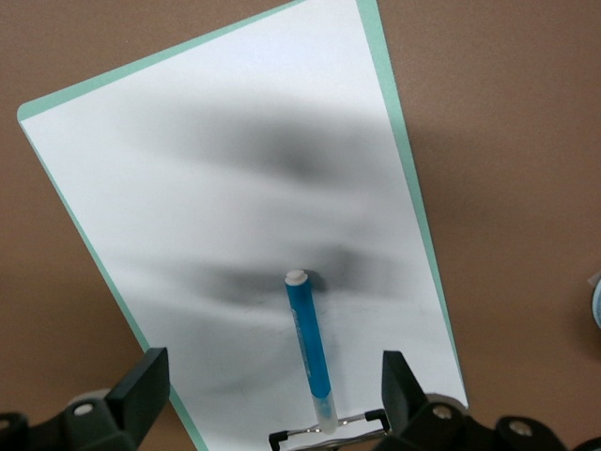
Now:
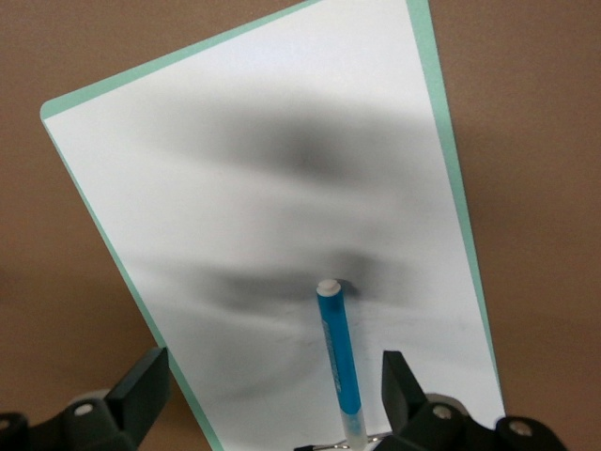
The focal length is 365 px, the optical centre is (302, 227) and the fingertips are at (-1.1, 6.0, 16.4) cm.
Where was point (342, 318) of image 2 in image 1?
[310, 306]
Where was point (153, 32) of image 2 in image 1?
[125, 38]
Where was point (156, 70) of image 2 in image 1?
[129, 75]
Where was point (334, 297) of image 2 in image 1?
[301, 286]
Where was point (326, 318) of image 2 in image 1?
[294, 307]
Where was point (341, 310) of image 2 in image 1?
[308, 299]
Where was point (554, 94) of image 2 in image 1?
[496, 96]
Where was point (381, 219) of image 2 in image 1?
[351, 214]
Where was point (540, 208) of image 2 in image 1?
[488, 200]
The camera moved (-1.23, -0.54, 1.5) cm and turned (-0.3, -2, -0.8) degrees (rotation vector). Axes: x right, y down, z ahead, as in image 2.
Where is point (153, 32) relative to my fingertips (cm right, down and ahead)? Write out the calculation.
Same point in image 1: (125, 38)
Lens distortion: small, but the parallax is too slight for a reliable depth
Estimated depth ~ 19.4 cm
Right of the camera ~ -8.0 cm
Down from the camera ~ -10.5 cm
From the fingertips = (right, down, depth) - fingertips = (-8.0, -10.5, 19.4) - (-1.1, 6.0, 16.4) = (-6.9, -16.5, 3.0) cm
Between the fingers? no
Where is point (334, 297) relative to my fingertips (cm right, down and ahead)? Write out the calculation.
Same point in image 1: (301, 286)
Lens distortion: small
Corrected for the turn = (301, 286) rotated by (0.3, 2, 0.8) degrees = (313, 284)
Shift in x = 313 - 334 = -21 px
Pixels from centre = 313 - 302 = 11 px
Depth = (focal length * move right - pixels from centre * move ahead) / shift = (365 * (-1.23) - 11 * 1.5) / (-21) = (-448.95 - 16.5) / (-21) = -465.45 / (-21) = 22.2 cm
Right of the camera = (x - centre x) * depth / focal length = (334 - 302) * 22.2 / 365 = 1.9 cm
Down from the camera = (y - centre y) * depth / focal length = (297 - 227) * 22.2 / 365 = 4.3 cm
From the fingertips = (right, down, depth) - fingertips = (1.9, 4.3, 22.2) - (-1.1, 6.0, 16.4) = (3.0, -1.7, 5.8) cm
Between the fingers? no
